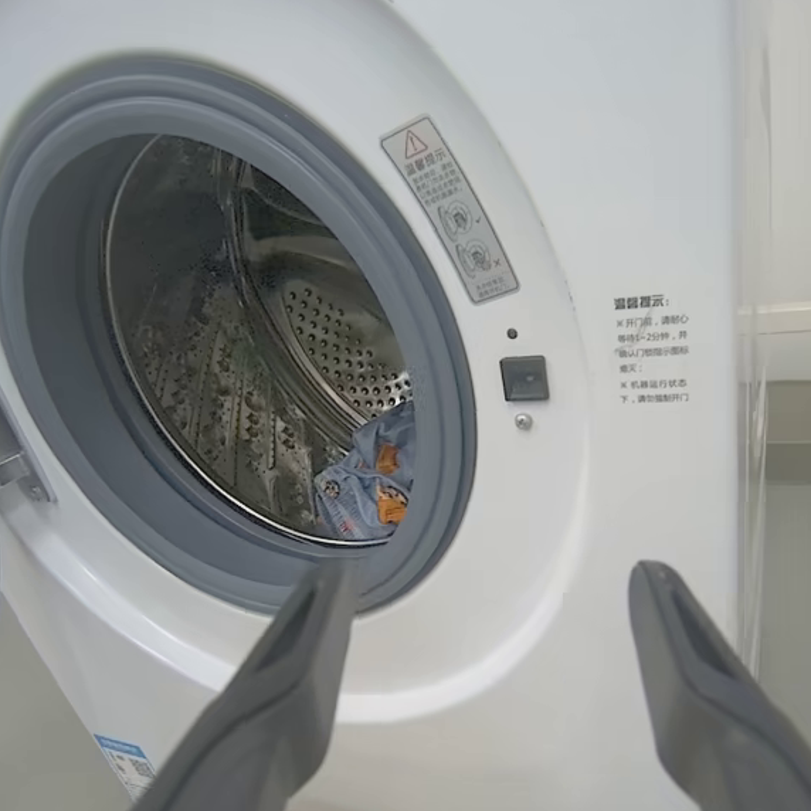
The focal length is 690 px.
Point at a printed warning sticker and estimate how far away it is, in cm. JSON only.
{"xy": [418, 153], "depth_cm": 28.9}
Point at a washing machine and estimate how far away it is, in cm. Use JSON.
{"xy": [261, 306], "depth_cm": 72.4}
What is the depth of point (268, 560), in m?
0.496
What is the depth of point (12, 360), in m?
0.440
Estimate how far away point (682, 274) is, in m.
0.260
